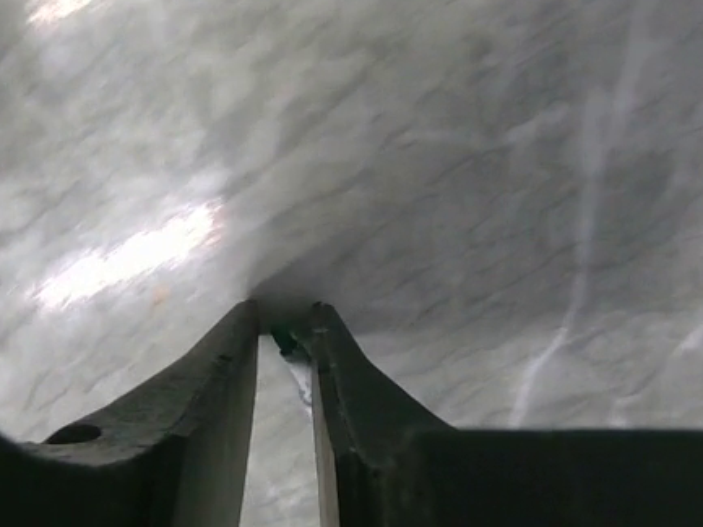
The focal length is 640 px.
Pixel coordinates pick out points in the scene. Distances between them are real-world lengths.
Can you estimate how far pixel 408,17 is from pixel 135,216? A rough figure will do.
7 centimetres
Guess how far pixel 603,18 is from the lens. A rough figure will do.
12 centimetres
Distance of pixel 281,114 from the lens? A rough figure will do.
13 centimetres
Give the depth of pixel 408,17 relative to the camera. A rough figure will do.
12 centimetres
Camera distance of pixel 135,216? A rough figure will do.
14 centimetres
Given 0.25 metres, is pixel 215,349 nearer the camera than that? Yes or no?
yes
